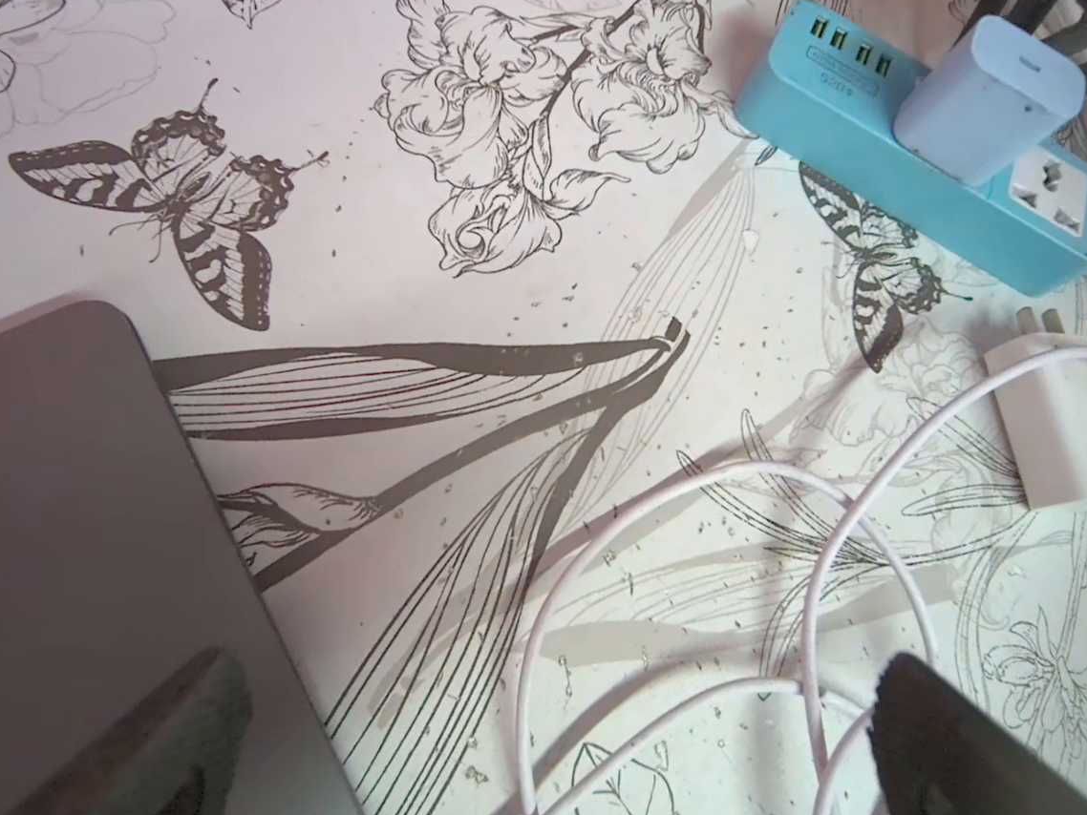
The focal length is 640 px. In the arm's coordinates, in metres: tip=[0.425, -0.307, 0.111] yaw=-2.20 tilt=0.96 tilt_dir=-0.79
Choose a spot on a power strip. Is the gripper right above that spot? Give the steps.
Power strip: at (830, 87)
Where the gripper would land: (483, 682)
Offset right in the picture ≈ 0.125 m
Offset up in the picture ≈ 0.201 m
Picture right, in the arm's axes = (cos(yaw), sin(yaw)) = (cos(-2.20), sin(-2.20)) = (-0.589, -0.808)
Picture up, in the arm's axes = (-sin(yaw), cos(yaw)) = (0.808, -0.589)
Move = offset right × picture right + offset up × picture up = 0.125 × (-0.589, -0.808) + 0.201 × (0.808, -0.589) = (0.089, -0.219) m
Target = tip + move = (0.425, -0.307) + (0.089, -0.219) = (0.514, -0.526) m
Distance to move = √(0.089² + (-0.219)²) = 0.236 m
Lined up (within 0.02 m)? 0.236 ≥ 0.02, so no
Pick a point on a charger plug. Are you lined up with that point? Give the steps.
Charger plug: at (1072, 413)
Where the gripper would land: (483, 682)
Offset right in the picture ≈ 0.207 m
Offset up in the picture ≈ 0.081 m
Picture right, in the arm's axes = (cos(yaw), sin(yaw)) = (cos(-2.20), sin(-2.20)) = (-0.589, -0.808)
Picture up, in the arm's axes = (-sin(yaw), cos(yaw)) = (0.808, -0.589)
Move = offset right × picture right + offset up × picture up = 0.207 × (-0.589, -0.808) + 0.081 × (0.808, -0.589) = (-0.056, -0.215) m
Target = tip + move = (0.425, -0.307) + (-0.056, -0.215) = (0.369, -0.522) m
Distance to move = √((-0.056)² + (-0.215)²) = 0.222 m
Lined up (within 0.02 m)? 0.222 ≥ 0.02, so no
